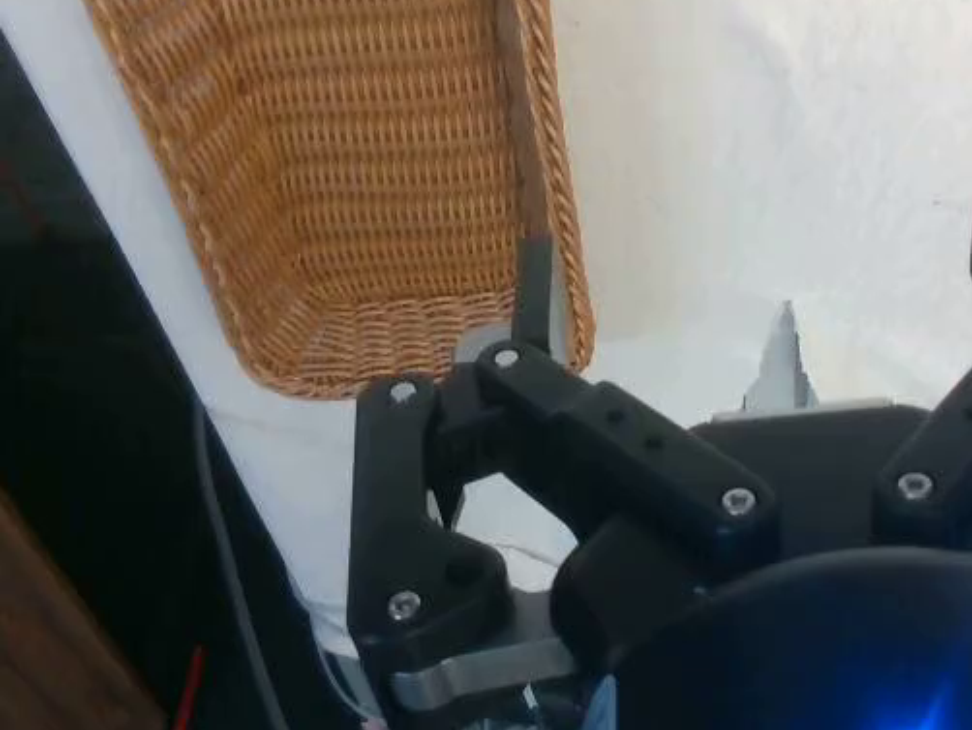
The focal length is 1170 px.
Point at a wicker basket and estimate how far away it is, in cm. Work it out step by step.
Location: (337, 76)
Endpoints: (160, 161), (557, 109)
Apparent span = sqrt((557 - 160)^2 + (161 - 109)^2) = 400 px
Actual span ≈ 18.6 cm
Depth = focal length * actual span / apparent span = 1170 * 18.6 / 400 = 54.4 cm
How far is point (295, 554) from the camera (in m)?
0.878
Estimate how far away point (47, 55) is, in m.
0.576
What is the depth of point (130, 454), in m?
1.491
